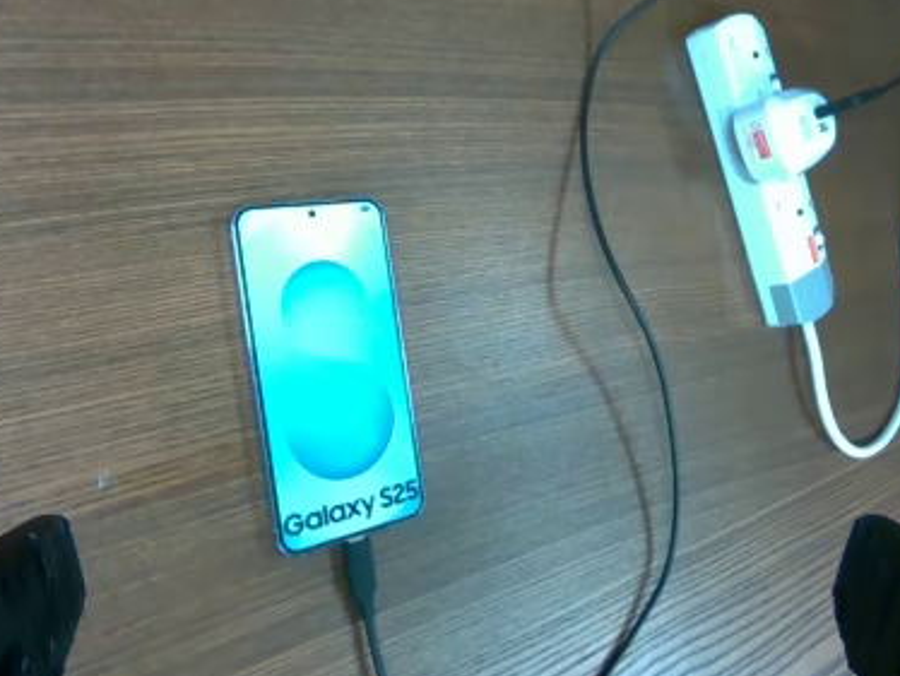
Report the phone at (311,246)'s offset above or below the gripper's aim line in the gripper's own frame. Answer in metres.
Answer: down: 0.062 metres
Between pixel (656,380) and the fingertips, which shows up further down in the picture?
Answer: the fingertips
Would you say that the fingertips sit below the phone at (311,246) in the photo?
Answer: yes
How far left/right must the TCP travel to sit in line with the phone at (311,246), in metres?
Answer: left: 0.066 metres
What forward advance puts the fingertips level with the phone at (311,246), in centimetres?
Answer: approximately 23.6 centimetres
